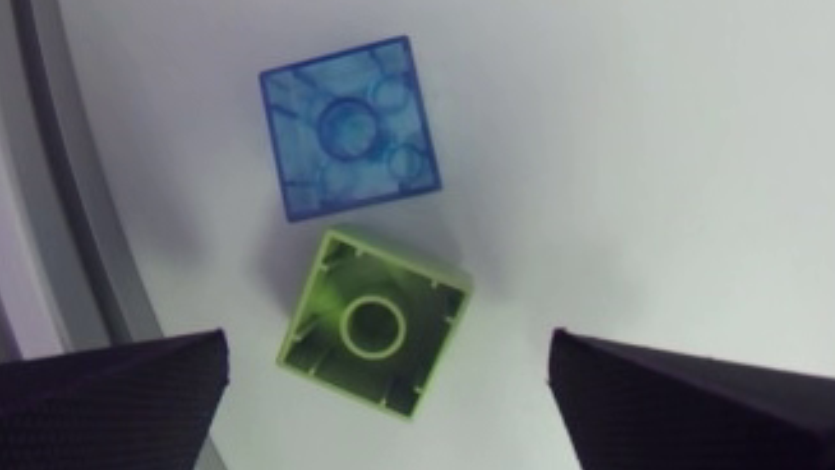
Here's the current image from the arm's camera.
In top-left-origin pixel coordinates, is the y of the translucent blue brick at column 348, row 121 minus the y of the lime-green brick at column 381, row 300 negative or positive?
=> negative
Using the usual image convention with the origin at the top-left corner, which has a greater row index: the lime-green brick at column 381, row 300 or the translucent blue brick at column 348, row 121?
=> the lime-green brick
